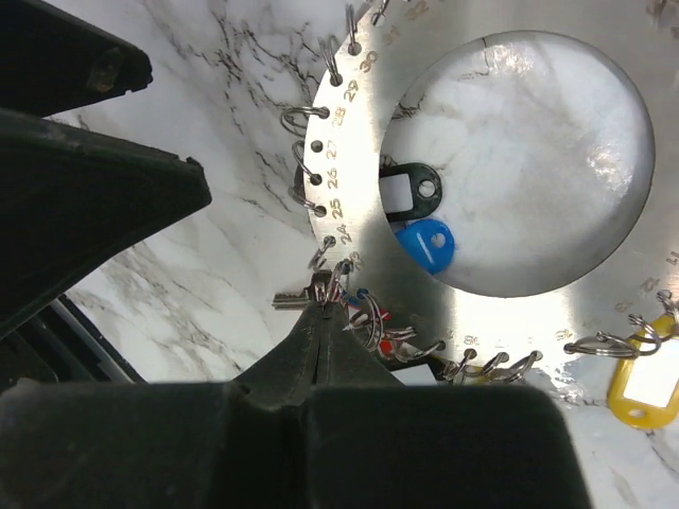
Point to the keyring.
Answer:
(355, 138)

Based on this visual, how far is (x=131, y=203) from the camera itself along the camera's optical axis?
96 millimetres

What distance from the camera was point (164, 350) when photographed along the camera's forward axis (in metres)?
0.243

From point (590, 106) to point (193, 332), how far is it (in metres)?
0.210

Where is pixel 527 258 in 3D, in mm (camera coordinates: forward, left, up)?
(159, -71, -1)

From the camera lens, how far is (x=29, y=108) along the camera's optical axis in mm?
131

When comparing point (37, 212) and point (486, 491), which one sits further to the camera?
point (37, 212)

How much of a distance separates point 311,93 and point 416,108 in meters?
0.043

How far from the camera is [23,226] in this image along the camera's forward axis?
3.34 inches

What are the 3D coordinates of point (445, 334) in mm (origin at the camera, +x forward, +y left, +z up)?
(169, -42, -31)

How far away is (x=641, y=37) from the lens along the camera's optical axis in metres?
0.127

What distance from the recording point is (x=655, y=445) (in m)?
0.165

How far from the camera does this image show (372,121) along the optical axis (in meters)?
0.153

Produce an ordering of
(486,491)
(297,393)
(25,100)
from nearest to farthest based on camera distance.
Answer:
(486,491)
(297,393)
(25,100)

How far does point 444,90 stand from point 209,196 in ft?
0.308

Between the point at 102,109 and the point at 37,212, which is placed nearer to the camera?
the point at 37,212

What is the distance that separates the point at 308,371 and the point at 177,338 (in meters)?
0.175

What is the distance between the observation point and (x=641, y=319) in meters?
0.149
